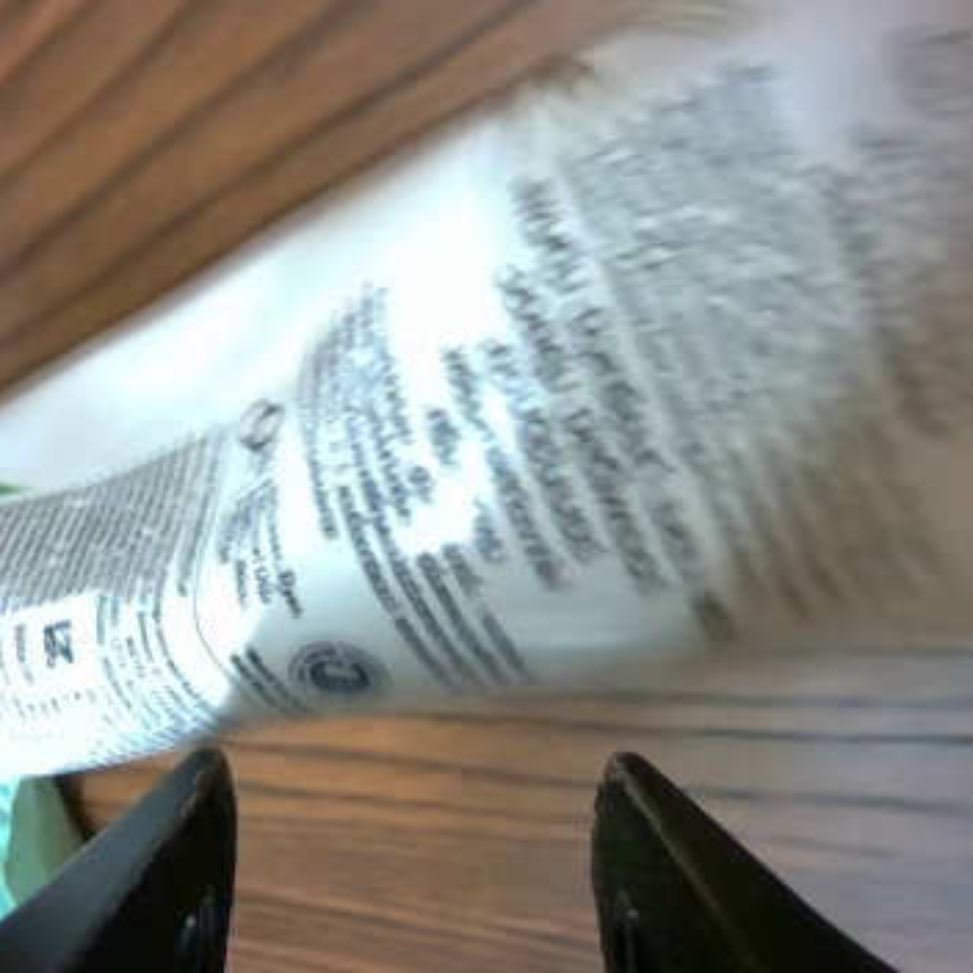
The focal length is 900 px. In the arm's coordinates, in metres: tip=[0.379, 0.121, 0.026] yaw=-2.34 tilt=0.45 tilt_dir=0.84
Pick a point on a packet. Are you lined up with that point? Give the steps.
Packet: pixel (783, 349)
Spot straight below the gripper: (519, 626)
Gap right in the picture ~ 0.028 m
Gap up in the picture ~ 0.051 m
Picture right, in the arm's axes = (cos(yaw), sin(yaw)) = (cos(-2.34), sin(-2.34)) = (-0.696, -0.718)
Picture up, in the arm's axes = (-sin(yaw), cos(yaw)) = (0.718, -0.696)
Move = gap right * picture right + gap up * picture up = 0.028 * (-0.696, -0.718) + 0.051 * (0.718, -0.696) = (0.017, -0.056) m
Goal = tip + move = (0.379, 0.121) + (0.017, -0.056) = (0.396, 0.065) m
Length of the move = sqrt(0.017**2 + (-0.056)**2) = 0.059 m
Lined up (within 0.02 m)? 0.059 >= 0.02, so no
